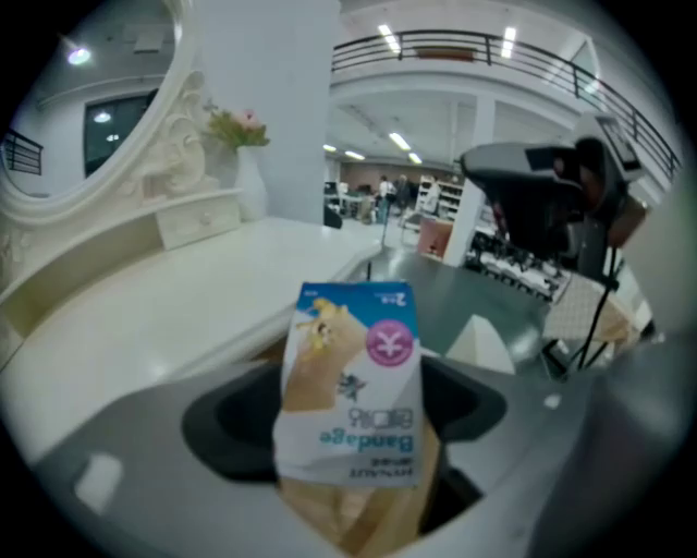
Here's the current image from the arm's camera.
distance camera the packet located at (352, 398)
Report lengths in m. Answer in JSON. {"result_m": 0.073}
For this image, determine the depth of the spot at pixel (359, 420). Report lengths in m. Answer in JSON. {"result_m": 0.067}
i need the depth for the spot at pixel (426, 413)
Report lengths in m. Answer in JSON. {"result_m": 0.067}
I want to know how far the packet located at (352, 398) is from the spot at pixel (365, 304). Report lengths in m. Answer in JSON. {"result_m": 0.054}
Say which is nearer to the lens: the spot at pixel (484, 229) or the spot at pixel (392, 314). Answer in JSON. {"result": "spot at pixel (392, 314)"}
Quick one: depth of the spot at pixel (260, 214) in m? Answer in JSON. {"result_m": 0.414}
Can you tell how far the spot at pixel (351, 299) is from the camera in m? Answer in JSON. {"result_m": 0.104}
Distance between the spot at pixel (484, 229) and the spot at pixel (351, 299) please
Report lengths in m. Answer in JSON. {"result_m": 2.475}
